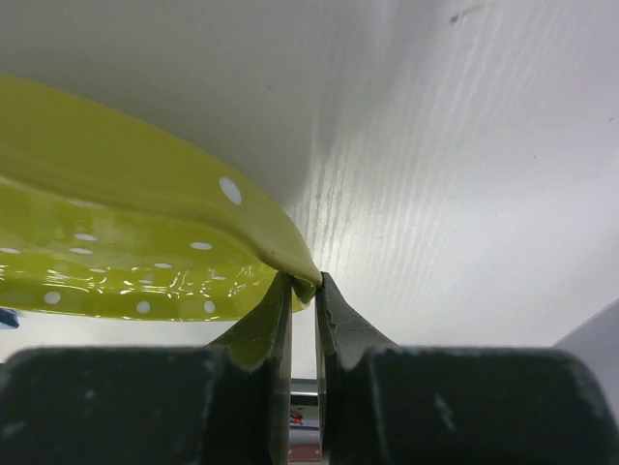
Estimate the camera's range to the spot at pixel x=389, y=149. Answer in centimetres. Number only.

14.2

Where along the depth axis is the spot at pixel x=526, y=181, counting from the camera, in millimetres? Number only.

152

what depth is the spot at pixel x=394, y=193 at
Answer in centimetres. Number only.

16.0

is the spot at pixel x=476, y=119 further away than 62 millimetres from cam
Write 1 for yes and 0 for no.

1

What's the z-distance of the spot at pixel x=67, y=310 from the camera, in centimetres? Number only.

20.6

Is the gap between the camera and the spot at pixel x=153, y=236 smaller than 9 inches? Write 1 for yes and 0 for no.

1

